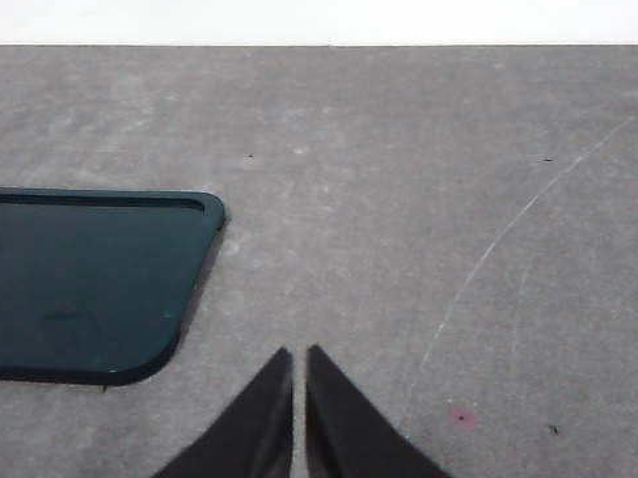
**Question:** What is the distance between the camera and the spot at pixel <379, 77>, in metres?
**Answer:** That's 0.604 m.

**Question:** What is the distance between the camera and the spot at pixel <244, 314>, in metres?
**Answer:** That's 0.310 m.

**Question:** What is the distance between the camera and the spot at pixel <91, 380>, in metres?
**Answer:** That's 0.272 m.

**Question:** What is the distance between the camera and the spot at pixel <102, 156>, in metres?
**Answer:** That's 0.461 m.

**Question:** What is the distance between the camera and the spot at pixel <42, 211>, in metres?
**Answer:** That's 0.389 m.

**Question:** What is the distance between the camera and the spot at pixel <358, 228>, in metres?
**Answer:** That's 0.377 m.

